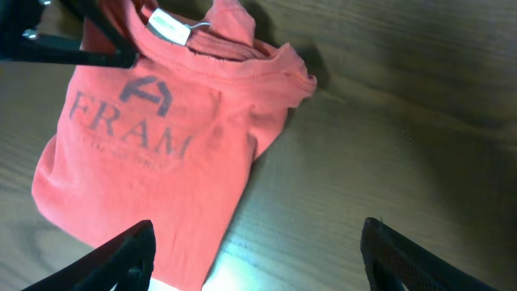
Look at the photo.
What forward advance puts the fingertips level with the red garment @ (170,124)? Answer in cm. Roughly 14.8 centimetres
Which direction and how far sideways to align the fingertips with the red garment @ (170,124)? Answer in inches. Left 3.1 inches
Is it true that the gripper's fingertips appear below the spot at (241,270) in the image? No
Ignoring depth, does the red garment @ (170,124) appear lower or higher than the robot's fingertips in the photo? Higher
